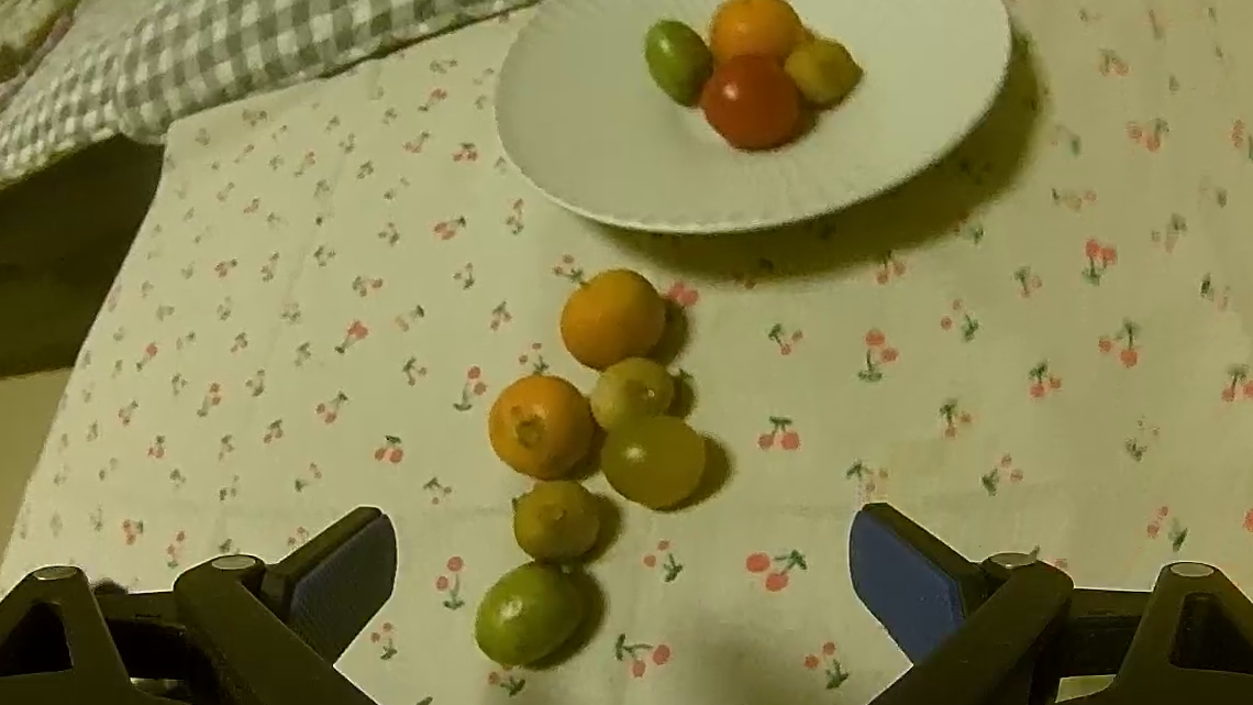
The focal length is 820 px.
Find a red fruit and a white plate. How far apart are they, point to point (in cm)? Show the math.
Red fruit: at (754, 108), depth ≈ 30.8 cm
White plate: at (589, 128), depth ≈ 33.4 cm
Offset across the image ≈ 6.5 cm
Depth offset = 33.4 - 30.8 = 2.6 cm
Straight-line distance = √(offset across the image² + depth offset²) = √(6.5² + 2.6²) = 7.0 cm
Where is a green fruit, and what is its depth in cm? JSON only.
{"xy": [534, 609], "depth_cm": 22.8}
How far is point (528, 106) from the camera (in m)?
0.335
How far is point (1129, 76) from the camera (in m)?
0.286
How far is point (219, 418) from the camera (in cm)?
35.7
